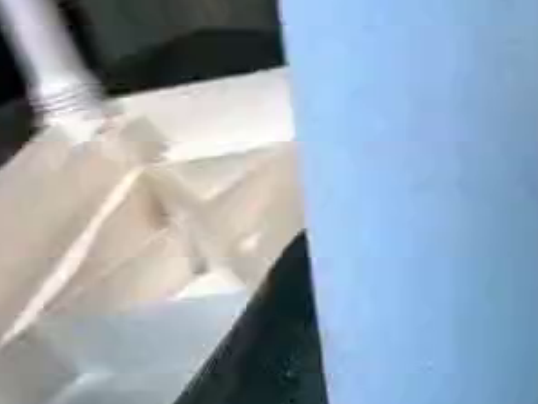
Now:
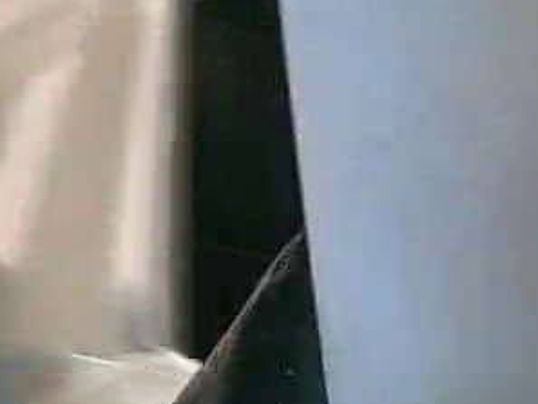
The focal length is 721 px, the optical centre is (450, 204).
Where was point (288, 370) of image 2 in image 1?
on the gripper
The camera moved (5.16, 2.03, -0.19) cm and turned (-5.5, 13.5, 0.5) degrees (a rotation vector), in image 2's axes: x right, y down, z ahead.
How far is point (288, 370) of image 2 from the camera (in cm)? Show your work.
Match in image 1: it moves with the camera, so can't triangulate
Depth ≈ 6.9 cm
